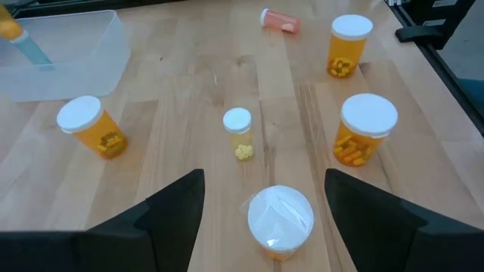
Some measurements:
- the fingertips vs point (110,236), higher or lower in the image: higher
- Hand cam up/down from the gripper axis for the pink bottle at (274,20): up
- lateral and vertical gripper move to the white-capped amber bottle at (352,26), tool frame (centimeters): right 11.5 and up 8.1
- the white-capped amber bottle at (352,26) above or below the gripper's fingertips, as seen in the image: above
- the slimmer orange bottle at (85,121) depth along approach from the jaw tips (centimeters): 13.3
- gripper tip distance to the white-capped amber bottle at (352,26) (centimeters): 25.6
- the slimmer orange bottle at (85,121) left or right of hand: left
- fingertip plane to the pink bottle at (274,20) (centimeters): 34.1
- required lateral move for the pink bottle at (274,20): right
